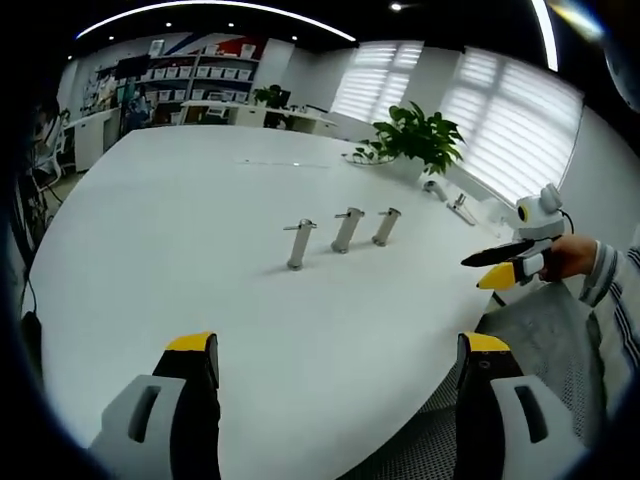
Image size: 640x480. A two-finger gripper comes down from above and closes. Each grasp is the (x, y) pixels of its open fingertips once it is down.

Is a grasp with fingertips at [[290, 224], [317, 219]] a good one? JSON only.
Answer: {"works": false, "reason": "misses"}

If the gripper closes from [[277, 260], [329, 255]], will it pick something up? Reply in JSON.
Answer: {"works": false, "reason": "slips"}

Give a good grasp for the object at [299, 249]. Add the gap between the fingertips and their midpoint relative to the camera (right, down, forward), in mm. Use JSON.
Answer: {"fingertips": [[289, 232], [307, 259]], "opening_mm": 48, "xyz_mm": [-40, 1, 230]}

